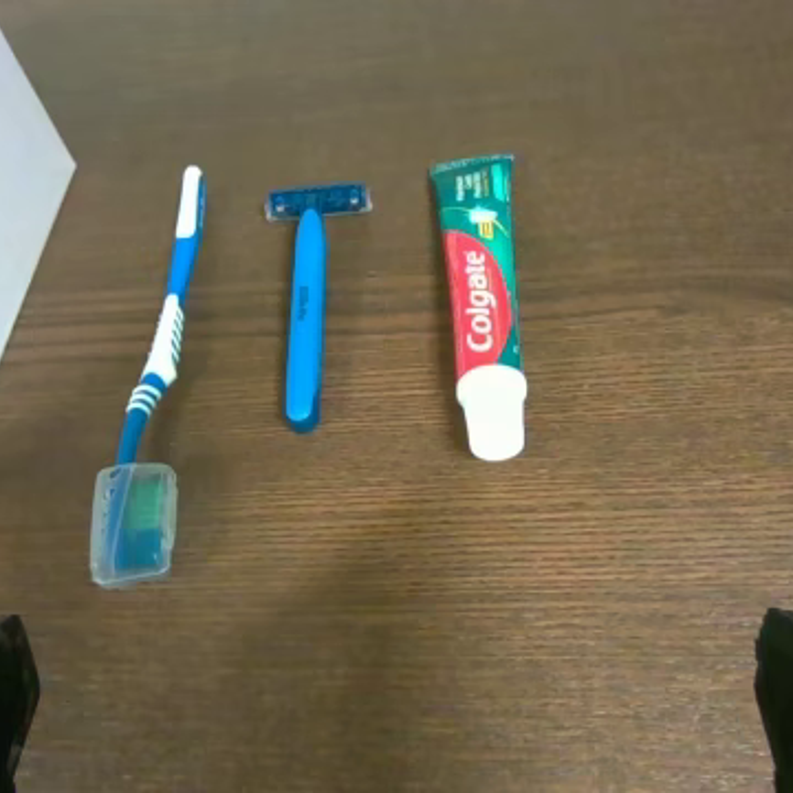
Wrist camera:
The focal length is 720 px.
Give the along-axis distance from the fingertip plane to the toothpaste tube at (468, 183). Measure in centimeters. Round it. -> The toothpaste tube at (468, 183) is 22 centimeters ahead.
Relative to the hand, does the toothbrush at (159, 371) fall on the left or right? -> I'd say left.
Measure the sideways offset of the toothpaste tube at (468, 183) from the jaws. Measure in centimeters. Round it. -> Just about 3 centimeters to the right.
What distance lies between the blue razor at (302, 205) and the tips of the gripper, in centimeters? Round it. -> I'd put it at 24 centimeters.
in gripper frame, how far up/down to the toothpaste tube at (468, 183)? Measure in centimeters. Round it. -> It's 3 centimeters up.
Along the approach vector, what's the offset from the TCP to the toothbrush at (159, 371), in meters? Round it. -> 0.16 meters in the pointing direction.
